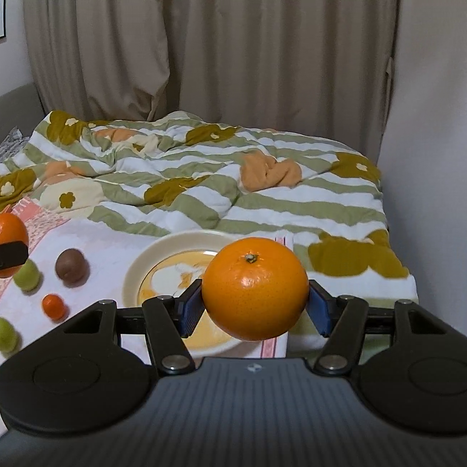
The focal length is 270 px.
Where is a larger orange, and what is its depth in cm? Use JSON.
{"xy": [254, 284], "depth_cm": 11.3}
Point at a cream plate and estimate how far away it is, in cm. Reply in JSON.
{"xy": [178, 258], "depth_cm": 39.2}
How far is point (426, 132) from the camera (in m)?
0.754
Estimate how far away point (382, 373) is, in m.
0.048
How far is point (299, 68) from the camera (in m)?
1.152
